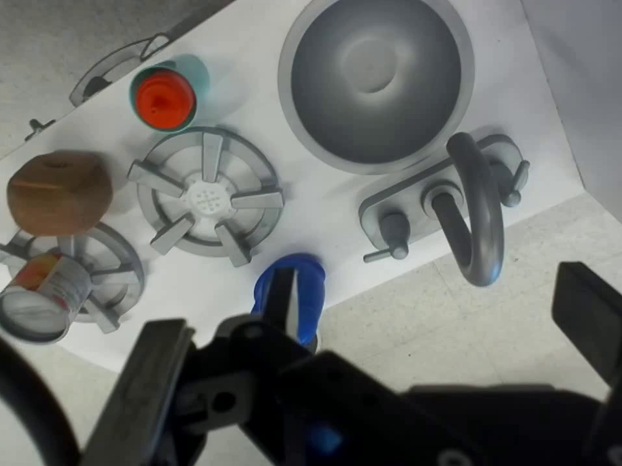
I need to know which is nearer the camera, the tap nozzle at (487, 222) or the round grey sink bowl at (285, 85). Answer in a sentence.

Weighing the tap nozzle at (487, 222) against the round grey sink bowl at (285, 85) for camera distance, the nearer is the tap nozzle.

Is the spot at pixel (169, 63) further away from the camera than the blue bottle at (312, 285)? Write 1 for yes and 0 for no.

0

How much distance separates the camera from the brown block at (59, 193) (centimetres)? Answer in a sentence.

The distance between the lens and the brown block at (59, 193) is 38.7 cm.

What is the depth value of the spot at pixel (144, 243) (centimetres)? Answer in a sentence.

The spot at pixel (144, 243) lies at roughly 48.5 cm from the camera.

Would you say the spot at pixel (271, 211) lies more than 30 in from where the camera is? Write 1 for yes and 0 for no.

0

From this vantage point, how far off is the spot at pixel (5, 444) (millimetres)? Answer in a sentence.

The spot at pixel (5, 444) appears at a camera distance of 1432 mm.

